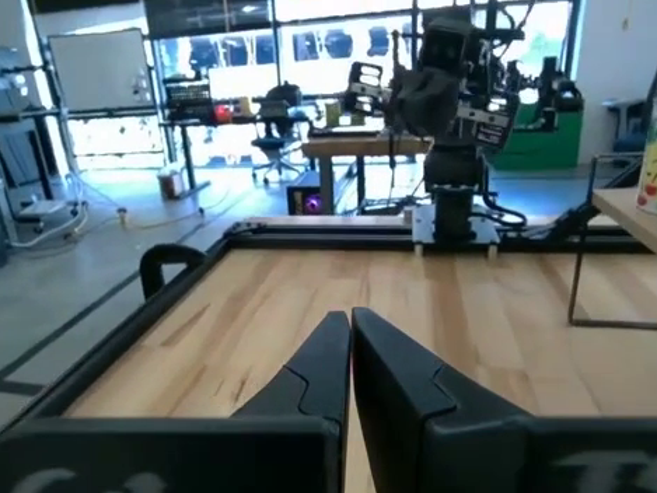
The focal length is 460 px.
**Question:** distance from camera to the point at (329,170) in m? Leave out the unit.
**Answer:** 2.04

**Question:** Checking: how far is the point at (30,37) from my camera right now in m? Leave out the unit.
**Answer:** 4.11

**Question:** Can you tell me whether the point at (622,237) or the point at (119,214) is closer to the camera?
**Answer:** point at (622,237)

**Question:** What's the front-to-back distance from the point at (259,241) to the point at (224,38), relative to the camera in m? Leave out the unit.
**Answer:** 3.59

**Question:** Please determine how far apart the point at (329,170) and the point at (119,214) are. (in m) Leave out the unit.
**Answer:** 2.57

